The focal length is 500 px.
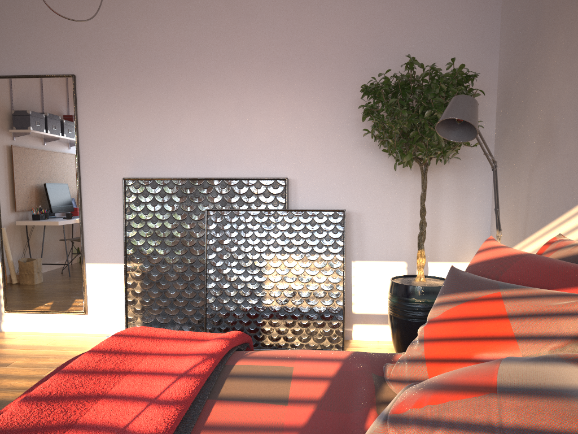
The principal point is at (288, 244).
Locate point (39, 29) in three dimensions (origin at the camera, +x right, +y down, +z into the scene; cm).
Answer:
(-188, -162, 377)

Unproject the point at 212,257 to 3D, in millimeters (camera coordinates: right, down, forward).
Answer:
(-562, 94, 3671)

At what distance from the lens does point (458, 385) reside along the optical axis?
1.05 metres

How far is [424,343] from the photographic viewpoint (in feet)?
5.37

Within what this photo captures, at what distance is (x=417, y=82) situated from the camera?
339 cm

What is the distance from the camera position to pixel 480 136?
2.55m

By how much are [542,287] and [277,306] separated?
2.21 metres

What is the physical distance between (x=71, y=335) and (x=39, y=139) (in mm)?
1546

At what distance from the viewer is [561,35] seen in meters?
2.59

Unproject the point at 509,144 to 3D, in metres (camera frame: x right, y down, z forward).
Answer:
(1.46, -0.66, 3.31)

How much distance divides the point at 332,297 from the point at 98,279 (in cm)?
187

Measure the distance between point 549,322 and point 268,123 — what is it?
8.92 ft

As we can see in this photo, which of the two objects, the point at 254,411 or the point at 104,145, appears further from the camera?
the point at 104,145

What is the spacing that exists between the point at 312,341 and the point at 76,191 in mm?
2152

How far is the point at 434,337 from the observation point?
1620 mm

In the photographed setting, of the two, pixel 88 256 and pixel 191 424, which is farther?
pixel 88 256

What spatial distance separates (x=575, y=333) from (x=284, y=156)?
267 cm

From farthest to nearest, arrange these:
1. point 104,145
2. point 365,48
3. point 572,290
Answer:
point 104,145
point 365,48
point 572,290

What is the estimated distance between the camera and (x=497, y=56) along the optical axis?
354 cm

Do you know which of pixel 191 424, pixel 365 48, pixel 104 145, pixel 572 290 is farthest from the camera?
pixel 104 145

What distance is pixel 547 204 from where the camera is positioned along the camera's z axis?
8.95 ft

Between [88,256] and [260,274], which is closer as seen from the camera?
[260,274]

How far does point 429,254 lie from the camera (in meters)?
3.75
